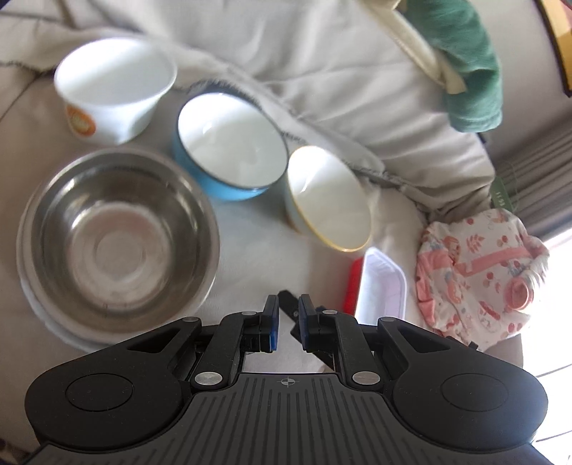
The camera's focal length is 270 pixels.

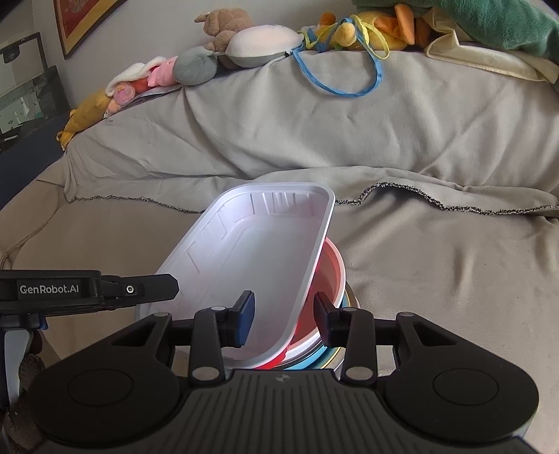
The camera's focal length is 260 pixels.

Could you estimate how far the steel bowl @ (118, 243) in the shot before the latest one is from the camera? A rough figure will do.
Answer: 9 in
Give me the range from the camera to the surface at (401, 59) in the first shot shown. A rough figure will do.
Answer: 16 in
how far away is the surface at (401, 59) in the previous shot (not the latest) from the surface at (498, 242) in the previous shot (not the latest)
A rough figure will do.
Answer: 21 in
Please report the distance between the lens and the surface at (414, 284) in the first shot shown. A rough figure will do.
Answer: 21 in
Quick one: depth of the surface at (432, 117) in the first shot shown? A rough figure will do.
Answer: 20 in
